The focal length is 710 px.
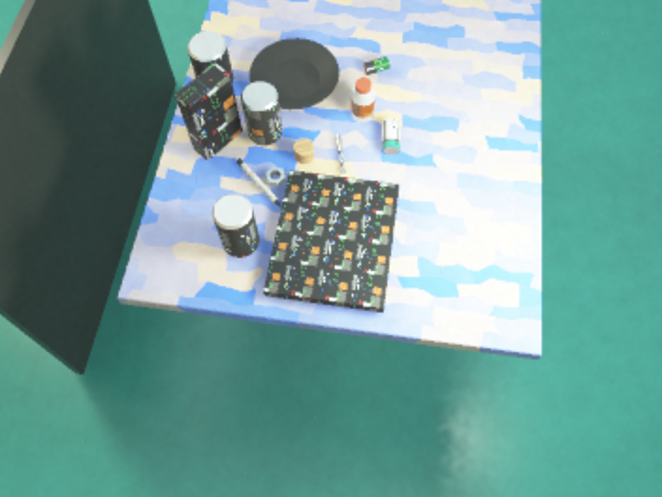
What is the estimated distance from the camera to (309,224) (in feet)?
4.09

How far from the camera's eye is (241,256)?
1.24 meters

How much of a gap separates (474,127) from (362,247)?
34.7 cm

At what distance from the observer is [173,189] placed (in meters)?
1.31

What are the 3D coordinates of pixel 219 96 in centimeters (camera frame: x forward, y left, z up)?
(121.6, 19.6, 26.3)

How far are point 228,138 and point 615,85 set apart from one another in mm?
1365

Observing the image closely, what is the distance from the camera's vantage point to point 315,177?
1287 mm

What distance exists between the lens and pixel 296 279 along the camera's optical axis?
1.21 m

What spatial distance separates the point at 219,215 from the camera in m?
1.15

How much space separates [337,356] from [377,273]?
2.085 ft

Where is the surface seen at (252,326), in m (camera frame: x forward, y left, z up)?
(1.835, 0.200, -0.197)

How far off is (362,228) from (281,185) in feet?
0.59

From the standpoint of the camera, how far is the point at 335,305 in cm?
120.6

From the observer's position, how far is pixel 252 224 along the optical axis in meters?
1.18
